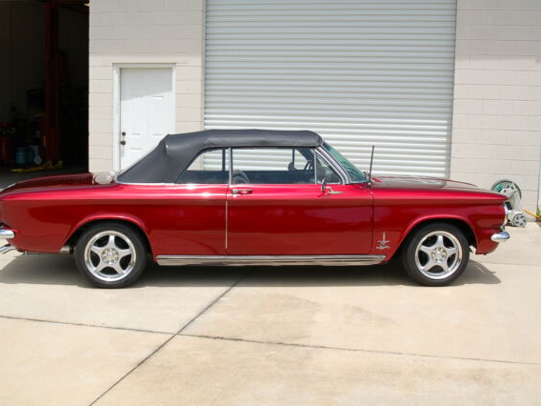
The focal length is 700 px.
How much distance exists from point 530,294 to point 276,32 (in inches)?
245

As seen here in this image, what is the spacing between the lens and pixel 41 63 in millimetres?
21028

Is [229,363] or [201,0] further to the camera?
[201,0]

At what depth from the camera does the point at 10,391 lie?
4.16 m

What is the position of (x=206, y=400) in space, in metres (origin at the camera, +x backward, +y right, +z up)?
(-4.04, -0.37, -1.15)

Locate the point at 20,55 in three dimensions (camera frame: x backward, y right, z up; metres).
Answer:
(-19.98, -7.19, 4.23)

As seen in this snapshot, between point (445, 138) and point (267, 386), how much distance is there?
7220 millimetres

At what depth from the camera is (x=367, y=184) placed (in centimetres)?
653

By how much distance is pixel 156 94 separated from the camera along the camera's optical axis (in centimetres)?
1135

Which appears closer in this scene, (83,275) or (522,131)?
(83,275)

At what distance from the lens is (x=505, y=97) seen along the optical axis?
401 inches

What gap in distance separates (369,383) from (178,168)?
9.80 ft

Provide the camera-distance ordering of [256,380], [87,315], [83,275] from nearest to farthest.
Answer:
[256,380], [87,315], [83,275]

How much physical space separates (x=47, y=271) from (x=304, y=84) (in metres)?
5.37

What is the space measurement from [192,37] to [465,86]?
168 inches

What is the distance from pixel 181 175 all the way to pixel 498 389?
3.43m

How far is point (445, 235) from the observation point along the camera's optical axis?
6508mm

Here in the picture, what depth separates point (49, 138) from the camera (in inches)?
720

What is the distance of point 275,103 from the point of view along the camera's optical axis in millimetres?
11086

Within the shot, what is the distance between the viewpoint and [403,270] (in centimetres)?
729

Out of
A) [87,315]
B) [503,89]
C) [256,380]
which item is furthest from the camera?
[503,89]

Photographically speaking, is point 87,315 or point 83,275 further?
point 83,275

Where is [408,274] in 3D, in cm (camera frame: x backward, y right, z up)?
(-686, 136, -70)
